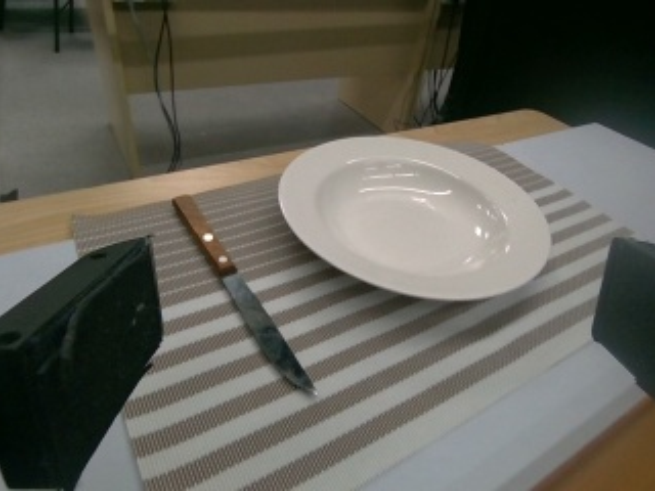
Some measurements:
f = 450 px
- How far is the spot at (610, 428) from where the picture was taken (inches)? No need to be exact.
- Its depth is about 9 inches.
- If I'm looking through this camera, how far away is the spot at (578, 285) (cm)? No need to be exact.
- Its depth is about 35 centimetres.
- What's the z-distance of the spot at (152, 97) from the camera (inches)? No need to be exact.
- 84 inches or so.
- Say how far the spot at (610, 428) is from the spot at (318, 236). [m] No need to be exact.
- My estimate is 0.20 metres.
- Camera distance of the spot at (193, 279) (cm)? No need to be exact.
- 31 centimetres from the camera.
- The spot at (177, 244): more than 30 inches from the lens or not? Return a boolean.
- false
